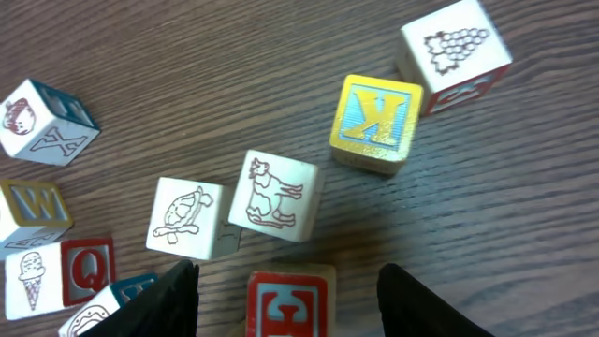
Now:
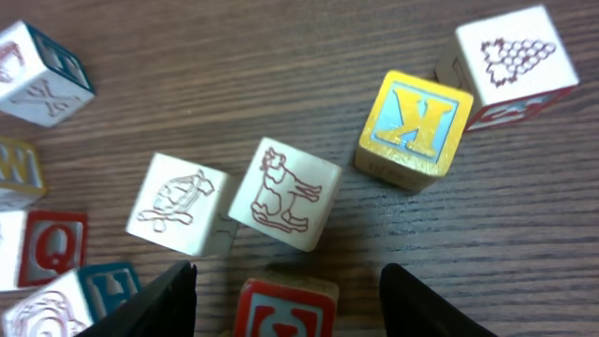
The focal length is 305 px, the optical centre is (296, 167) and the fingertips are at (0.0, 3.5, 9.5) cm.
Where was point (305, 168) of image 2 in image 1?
[287, 172]
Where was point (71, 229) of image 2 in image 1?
[100, 252]
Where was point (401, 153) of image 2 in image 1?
[366, 146]
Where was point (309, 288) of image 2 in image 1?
[305, 272]
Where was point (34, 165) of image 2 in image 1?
[58, 201]
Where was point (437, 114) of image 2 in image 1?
[393, 107]
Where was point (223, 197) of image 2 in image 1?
[222, 206]
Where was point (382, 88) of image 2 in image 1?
[343, 91]
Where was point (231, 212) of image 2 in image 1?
[230, 217]
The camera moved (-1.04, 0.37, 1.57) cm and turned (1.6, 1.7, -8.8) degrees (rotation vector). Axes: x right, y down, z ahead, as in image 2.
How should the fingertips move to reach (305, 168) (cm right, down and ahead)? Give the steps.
Same point in image 1: (287, 172)
Lens distortion: small
With the camera's turn undone = (287, 172) rotated by (-1.6, -1.7, 8.8) degrees = (277, 178)
Parallax in x = 277 − 305 = -28 px
Pixels from centre = 277 − 296 = -19 px
Depth = (focal length × move right − pixels from centre × move ahead) / parallax = (305 × (-1.04) − (-19) × 1.57) / (-28) = (-317.2 − (-29.83)) / (-28) = -287.37 / (-28) = 10.3 cm
Right of the camera = (x − centre x) × depth / focal length = (305 − 296) × 10.3 / 305 = 0.3 cm
Down from the camera = (y − centre y) × depth / focal length = (168 − 167) × 10.3 / 305 = 0.0 cm
From the fingertips = (right, down, depth) − fingertips = (0.3, 0.0, 10.3) − (0.0, 3.5, 9.5) = (0.3, -3.5, 0.8) cm
Would the fingertips close on that exact spot? no
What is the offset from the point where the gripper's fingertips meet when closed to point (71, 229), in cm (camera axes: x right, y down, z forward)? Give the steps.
Same point in image 1: (100, 252)
Lens distortion: small
With the camera's turn undone = (100, 252) rotated by (-1.6, -1.7, 8.8) degrees = (74, 230)
Parallax in x = 74 − 71 = 3 px, too small to triangulate
Estimated depth ≈ 13.2 cm
Right of the camera ≈ -9.9 cm
Down from the camera ≈ 2.8 cm
From the fingertips = (right, down, depth) − fingertips = (-9.9, 2.8, 13.2) − (0.0, 3.5, 9.5) = (-9.9, -0.7, 3.7) cm
Would the fingertips close on that exact spot? no
